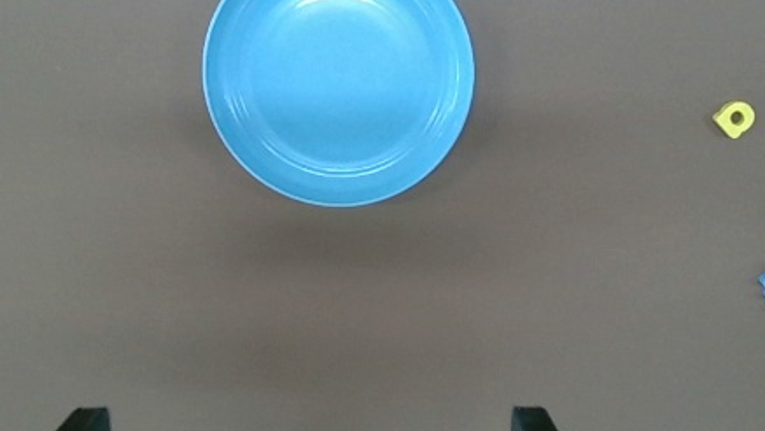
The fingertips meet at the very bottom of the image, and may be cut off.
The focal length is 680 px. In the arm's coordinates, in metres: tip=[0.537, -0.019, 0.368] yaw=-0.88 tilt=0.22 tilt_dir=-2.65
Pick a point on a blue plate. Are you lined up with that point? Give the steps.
Blue plate: pixel (340, 60)
Where the gripper would land: (361, 104)
Offset right in the image ≈ -0.015 m
Offset up in the image ≈ 0.033 m
Image right, in the arm's axes = (cos(yaw), sin(yaw)) = (cos(-0.88), sin(-0.88)) = (0.637, -0.771)
Image up, in the arm's axes = (-sin(yaw), cos(yaw)) = (0.771, 0.637)
Move = offset right · image right + offset up · image up = -0.015 · (0.637, -0.771) + 0.033 · (0.771, 0.637) = (0.016, 0.033) m
New position = tip + move = (0.537, -0.019) + (0.016, 0.033) = (0.553, 0.014) m
Length of the move = √(0.016² + 0.033²) = 0.037 m
Lined up (within 0.02 m)? 0.037 ≥ 0.02, so no
